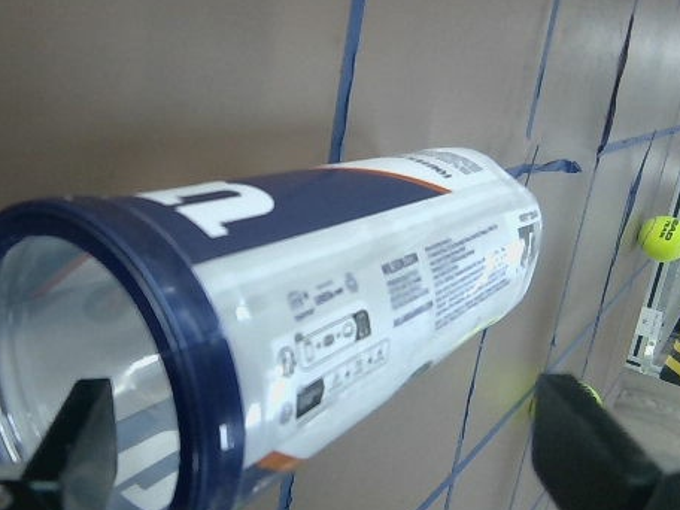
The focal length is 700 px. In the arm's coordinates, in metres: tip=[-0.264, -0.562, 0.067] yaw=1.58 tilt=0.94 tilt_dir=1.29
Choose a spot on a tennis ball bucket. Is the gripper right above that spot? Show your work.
Tennis ball bucket: at (252, 313)
Spot straight below the gripper: (323, 387)
Offset right in the image ≈ -0.021 m
Offset up in the image ≈ 0.029 m
Image right, in the arm's axes = (cos(yaw), sin(yaw)) = (cos(1.58), sin(1.58)) = (-0.009, 1.000)
Image up, in the arm's axes = (-sin(yaw), cos(yaw)) = (-1.000, -0.009)
Move = offset right × image right + offset up × image up = -0.021 × (-0.009, 1.000) + 0.029 × (-1.000, -0.009) = (-0.029, -0.021) m
Goal = tip + move = (-0.264, -0.562) + (-0.029, -0.021) = (-0.293, -0.583) m
Length of the move = √((-0.029)² + (-0.021)²) = 0.036 m
Lined up (within 0.02 m)? 0.036 ≥ 0.02, so no
